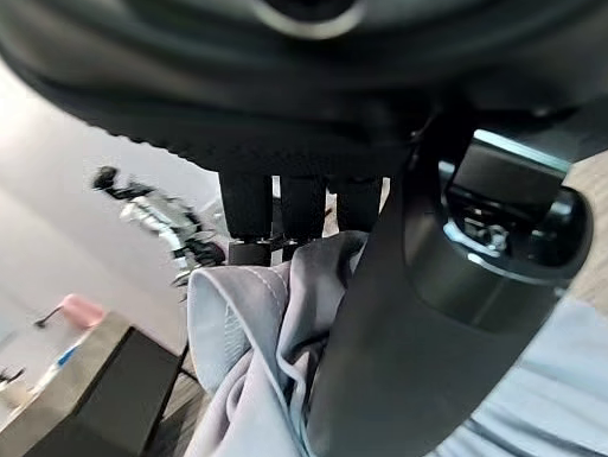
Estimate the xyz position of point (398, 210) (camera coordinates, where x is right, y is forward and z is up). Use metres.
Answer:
(0.017, 0.062, 0.003)

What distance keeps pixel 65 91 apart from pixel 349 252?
0.282ft

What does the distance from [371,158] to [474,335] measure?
0.04 meters

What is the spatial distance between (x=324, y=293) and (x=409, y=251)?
5.8 centimetres

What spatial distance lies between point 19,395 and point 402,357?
240.4 centimetres

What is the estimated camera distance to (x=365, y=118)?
5.8 cm

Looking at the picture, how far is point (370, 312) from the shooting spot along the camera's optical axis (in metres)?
0.07

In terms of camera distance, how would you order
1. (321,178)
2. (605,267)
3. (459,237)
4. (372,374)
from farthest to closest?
(605,267)
(321,178)
(372,374)
(459,237)

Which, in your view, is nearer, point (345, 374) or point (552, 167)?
point (552, 167)

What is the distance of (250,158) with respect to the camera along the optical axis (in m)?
0.09

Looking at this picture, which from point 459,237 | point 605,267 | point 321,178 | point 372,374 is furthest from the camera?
point 605,267

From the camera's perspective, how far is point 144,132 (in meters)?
0.07

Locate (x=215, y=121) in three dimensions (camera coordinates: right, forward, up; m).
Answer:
(-0.015, 0.066, 0.018)

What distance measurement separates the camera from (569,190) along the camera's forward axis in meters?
0.06

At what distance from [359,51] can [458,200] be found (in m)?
0.03

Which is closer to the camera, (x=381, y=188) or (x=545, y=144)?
(x=545, y=144)

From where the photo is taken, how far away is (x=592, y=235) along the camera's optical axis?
0.186 feet

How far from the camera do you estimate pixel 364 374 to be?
81 millimetres

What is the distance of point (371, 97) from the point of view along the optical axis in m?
0.05

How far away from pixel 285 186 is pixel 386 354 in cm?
8.1

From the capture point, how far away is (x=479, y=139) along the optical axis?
52 millimetres

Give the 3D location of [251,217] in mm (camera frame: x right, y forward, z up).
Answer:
(-19, 134, 4)

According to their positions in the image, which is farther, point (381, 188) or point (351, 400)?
point (381, 188)
